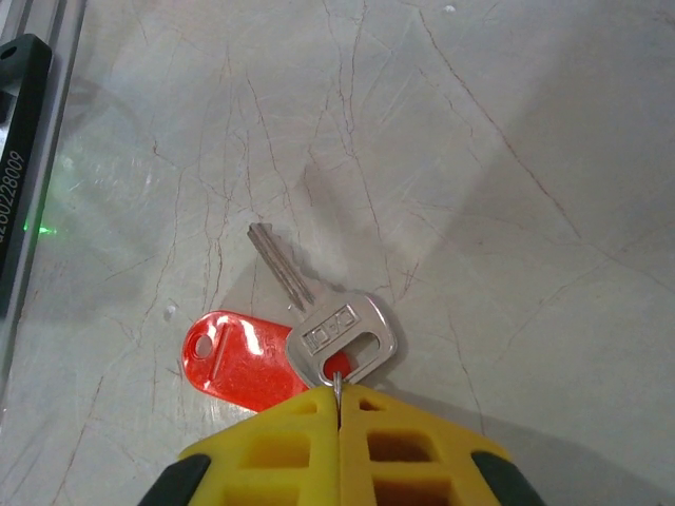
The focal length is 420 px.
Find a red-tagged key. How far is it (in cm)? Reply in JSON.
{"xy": [235, 363], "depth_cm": 11.0}
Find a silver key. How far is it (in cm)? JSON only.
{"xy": [333, 316], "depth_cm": 10.5}
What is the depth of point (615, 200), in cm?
9.3
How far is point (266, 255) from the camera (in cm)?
12.0
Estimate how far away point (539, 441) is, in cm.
8.2
